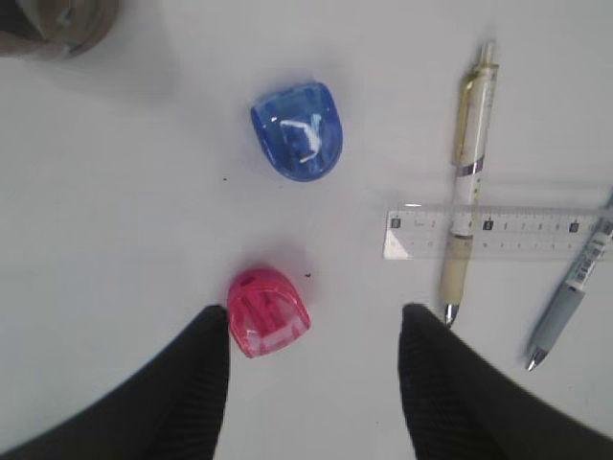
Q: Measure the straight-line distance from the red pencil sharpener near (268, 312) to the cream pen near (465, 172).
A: 11.8 centimeters.
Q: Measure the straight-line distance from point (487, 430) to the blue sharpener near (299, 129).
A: 15.2 centimeters.
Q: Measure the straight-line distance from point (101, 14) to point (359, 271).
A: 16.2 centimeters.
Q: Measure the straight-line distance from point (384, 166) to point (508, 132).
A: 6.6 centimeters.
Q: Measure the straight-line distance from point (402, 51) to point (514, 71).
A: 5.8 centimeters.
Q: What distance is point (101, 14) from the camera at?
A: 16.7 centimeters.
